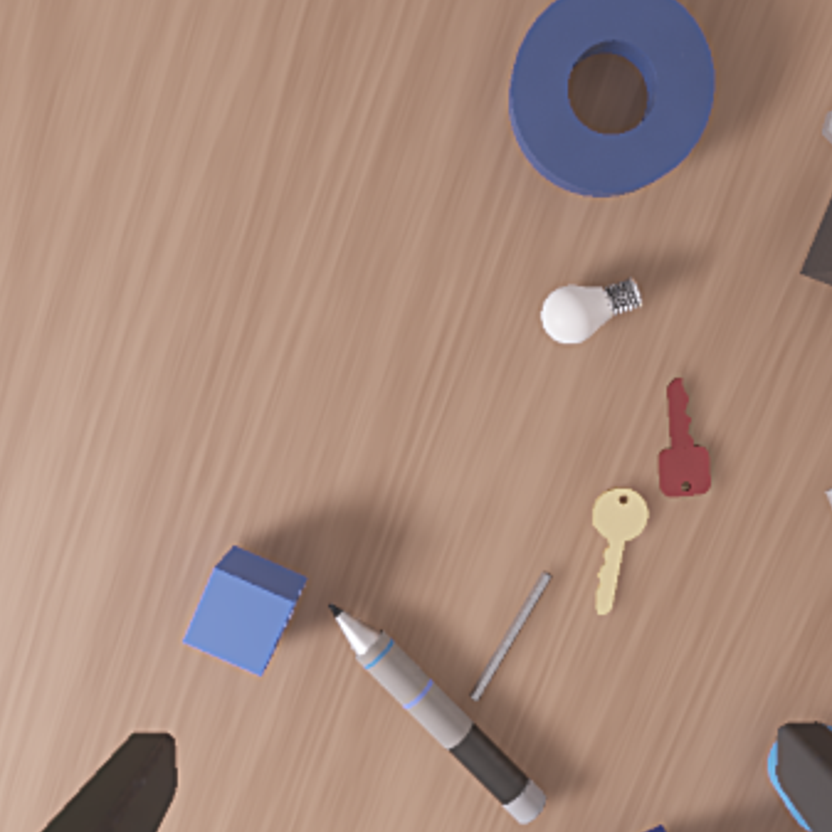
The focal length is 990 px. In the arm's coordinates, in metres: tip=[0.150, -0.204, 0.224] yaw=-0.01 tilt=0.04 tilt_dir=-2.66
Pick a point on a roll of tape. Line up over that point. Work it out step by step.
Roll of tape: pixel (650, 50)
Going straight down, the gripper lands at: (463, 480)
Error right in the picture ≈ 0.066 m
Error up in the picture ≈ 0.157 m
Picture right, in the arm's axes = (cos(yaw), sin(yaw)) = (cos(-0.01), sin(-0.01)) = (1.000, -0.010)
Picture up, in the arm's axes = (-sin(yaw), cos(yaw)) = (0.010, 1.000)
Move = error right × picture right + error up × picture up = 0.066 × (1.000, -0.010) + 0.157 × (0.010, 1.000) = (0.068, 0.156) m
Goal = tip + move = (0.150, -0.204) + (0.068, 0.156) = (0.218, -0.048) m
Length of the move = √(0.068² + 0.156²) = 0.170 m
Lined up before the move (within 0.02 m)? 0.170 ≥ 0.02, so no
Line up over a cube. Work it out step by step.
Cube: pixel (245, 611)
Going straight down, the gripper lands at: (463, 480)
Error right in the picture ≈ -0.083 m
Error up in the picture ≈ -0.043 m
Picture right, in the arm's axes = (cos(yaw), sin(yaw)) = (cos(-0.01), sin(-0.01)) = (1.000, -0.010)
Picture up, in the arm's axes = (-sin(yaw), cos(yaw)) = (0.010, 1.000)
Move = error right × picture right + error up × picture up = -0.083 × (1.000, -0.010) + (-0.043) × (0.010, 1.000) = (-0.083, -0.042) m
Goal = tip + move = (0.150, -0.204) + (-0.083, -0.042) = (0.067, -0.246) m
Length of the move = √((-0.083)² + (-0.042)²) = 0.093 m
Lined up before the move (within 0.02 m)? 0.093 ≥ 0.02, so no
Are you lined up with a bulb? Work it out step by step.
Bulb: pixel (586, 309)
Going straight down, the gripper lands at: (463, 480)
Error right in the picture ≈ 0.045 m
Error up in the picture ≈ 0.066 m
Picture right, in the arm's axes = (cos(yaw), sin(yaw)) = (cos(-0.01), sin(-0.01)) = (1.000, -0.010)
Picture up, in the arm's axes = (-sin(yaw), cos(yaw)) = (0.010, 1.000)
Move = error right × picture right + error up × picture up = 0.045 × (1.000, -0.010) + 0.066 × (0.010, 1.000) = (0.046, 0.066) m
Goal = tip + move = (0.150, -0.204) + (0.046, 0.066) = (0.196, -0.138) m
Length of the move = √(0.046² + 0.066²) = 0.080 m
Lined up (within 0.02 m)? 0.080 ≥ 0.02, so no
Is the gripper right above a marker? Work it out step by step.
Marker: pixel (443, 717)
Going straight down, the gripper lands at: (463, 480)
Error right in the picture ≈ -0.010 m
Error up in the picture ≈ -0.093 m
Picture right, in the arm's axes = (cos(yaw), sin(yaw)) = (cos(-0.01), sin(-0.01)) = (1.000, -0.010)
Picture up, in the arm's axes = (-sin(yaw), cos(yaw)) = (0.010, 1.000)
Move = error right × picture right + error up × picture up = -0.010 × (1.000, -0.010) + (-0.093) × (0.010, 1.000) = (-0.011, -0.093) m
Goal = tip + move = (0.150, -0.204) + (-0.011, -0.093) = (0.139, -0.297) m
Length of the move = √((-0.011)² + (-0.093)²) = 0.094 m
Lined up (within 0.02 m)? 0.094 ≥ 0.02, so no
